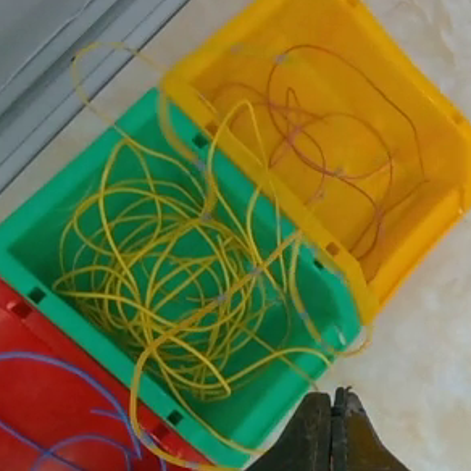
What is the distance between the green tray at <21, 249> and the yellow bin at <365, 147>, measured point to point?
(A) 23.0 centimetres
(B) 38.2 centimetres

A

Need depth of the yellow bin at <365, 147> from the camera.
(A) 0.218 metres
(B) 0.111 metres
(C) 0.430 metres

C

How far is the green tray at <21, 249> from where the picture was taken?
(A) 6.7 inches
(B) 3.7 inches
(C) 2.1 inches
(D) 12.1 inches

D

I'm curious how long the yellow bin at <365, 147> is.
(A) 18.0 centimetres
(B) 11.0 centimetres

A

